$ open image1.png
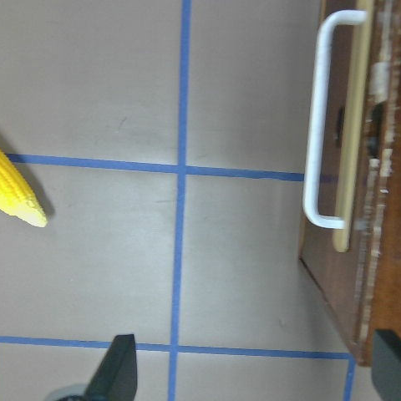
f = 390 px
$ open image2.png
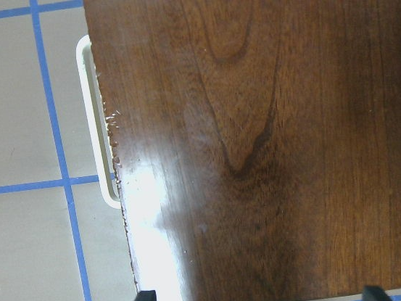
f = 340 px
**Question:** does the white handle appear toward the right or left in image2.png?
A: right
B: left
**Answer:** B

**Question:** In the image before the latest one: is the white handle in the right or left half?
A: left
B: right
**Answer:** B

